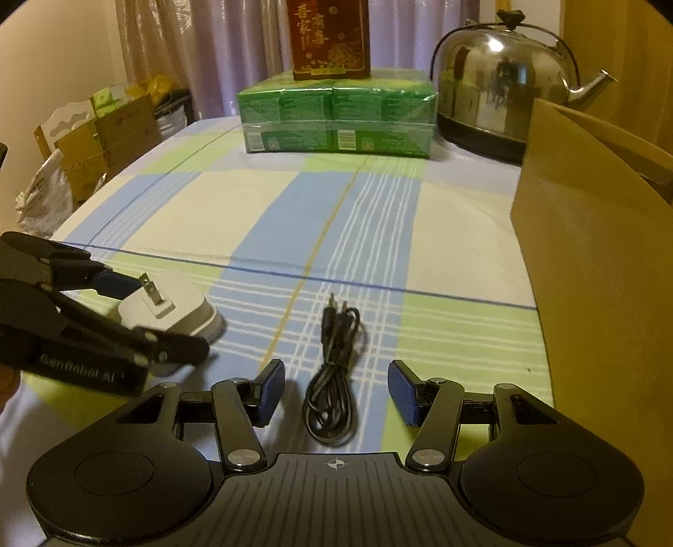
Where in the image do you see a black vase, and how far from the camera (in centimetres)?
I can't spot any black vase.

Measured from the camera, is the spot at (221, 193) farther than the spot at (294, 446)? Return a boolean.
true

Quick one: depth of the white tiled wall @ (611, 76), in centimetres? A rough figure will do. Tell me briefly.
I don't see the white tiled wall anywhere in the frame.

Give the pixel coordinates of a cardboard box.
(597, 261)

